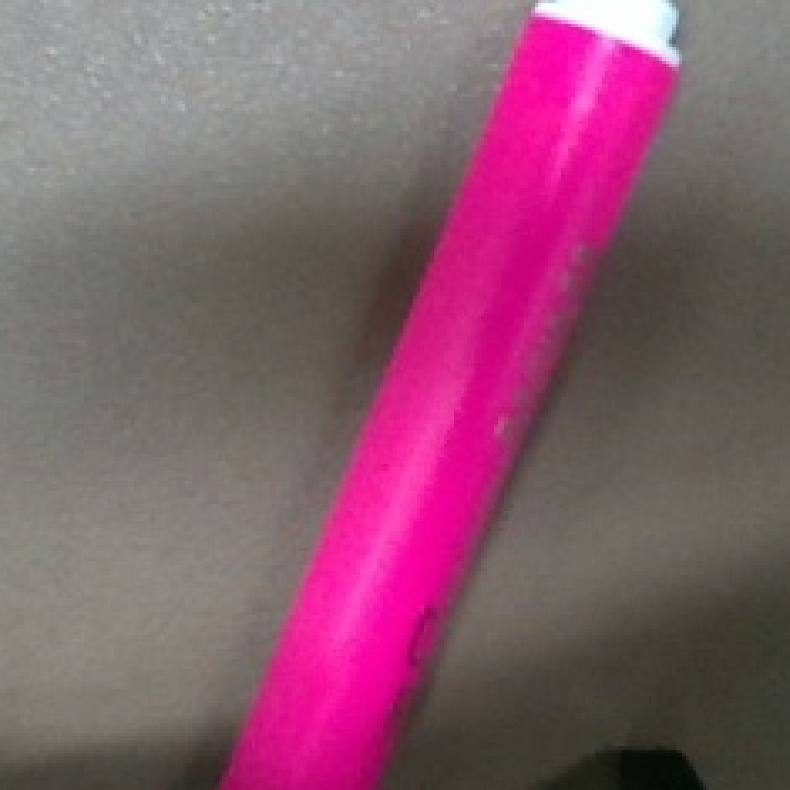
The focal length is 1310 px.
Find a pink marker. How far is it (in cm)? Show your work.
Pixel: (589, 72)
Edges: (335, 510), (465, 565)
Apparent size = √((465 - 335)² + (565 - 510)²) = 141 px
True size ≈ 1.4 cm
Depth = focal length × true size / apparent size = 1310 × 1.4 / 141 = 13.0 cm
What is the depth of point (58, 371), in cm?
14.0
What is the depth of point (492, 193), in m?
0.125
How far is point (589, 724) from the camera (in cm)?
14.1
